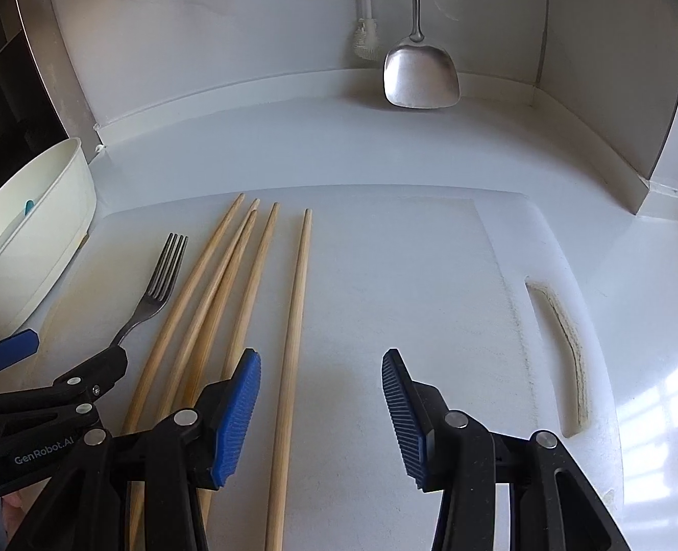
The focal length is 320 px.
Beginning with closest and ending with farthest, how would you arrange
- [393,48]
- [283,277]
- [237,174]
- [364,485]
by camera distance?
[364,485], [283,277], [237,174], [393,48]

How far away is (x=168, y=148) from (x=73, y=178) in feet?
0.503

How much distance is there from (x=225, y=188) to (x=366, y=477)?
245 millimetres

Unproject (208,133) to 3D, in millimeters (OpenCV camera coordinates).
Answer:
(-165, -184, 348)

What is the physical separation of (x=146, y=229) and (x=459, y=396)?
251 millimetres

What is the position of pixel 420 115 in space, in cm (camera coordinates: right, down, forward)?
(10.1, -19.3, 33.5)

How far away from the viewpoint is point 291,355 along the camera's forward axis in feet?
0.478

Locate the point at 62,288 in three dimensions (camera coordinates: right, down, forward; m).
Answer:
(-0.236, 0.009, 0.190)

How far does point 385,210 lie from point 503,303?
9.9cm

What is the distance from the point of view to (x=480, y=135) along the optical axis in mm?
304

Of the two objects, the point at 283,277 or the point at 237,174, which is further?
the point at 237,174

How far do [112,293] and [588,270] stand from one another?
1.149 feet

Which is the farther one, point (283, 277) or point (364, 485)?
point (283, 277)

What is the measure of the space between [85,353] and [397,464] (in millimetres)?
197

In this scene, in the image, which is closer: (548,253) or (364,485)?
(364,485)

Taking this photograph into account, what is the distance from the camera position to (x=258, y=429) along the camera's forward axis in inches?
4.90

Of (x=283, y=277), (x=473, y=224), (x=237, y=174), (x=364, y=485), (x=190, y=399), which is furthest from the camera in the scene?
(x=237, y=174)

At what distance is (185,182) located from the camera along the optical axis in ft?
0.896

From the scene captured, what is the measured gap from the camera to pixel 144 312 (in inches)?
6.51

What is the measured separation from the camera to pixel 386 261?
18.1 centimetres

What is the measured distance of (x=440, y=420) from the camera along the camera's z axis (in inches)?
2.82

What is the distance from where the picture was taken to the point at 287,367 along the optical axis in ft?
0.464

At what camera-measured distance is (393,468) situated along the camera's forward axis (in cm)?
11.2
